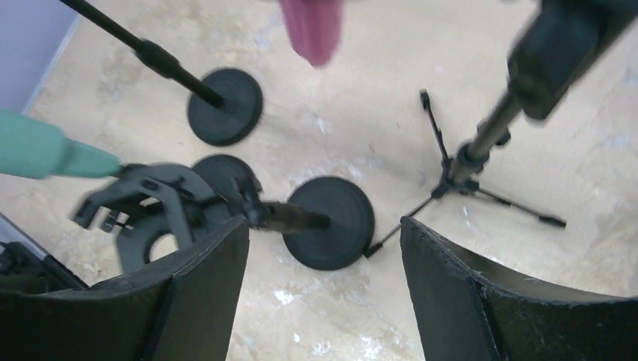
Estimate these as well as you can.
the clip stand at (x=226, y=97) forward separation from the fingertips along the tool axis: 298mm
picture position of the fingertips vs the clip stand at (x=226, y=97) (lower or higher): lower
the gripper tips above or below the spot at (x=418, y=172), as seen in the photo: below
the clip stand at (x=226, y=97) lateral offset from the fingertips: left: 128mm
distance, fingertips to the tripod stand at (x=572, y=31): 113mm
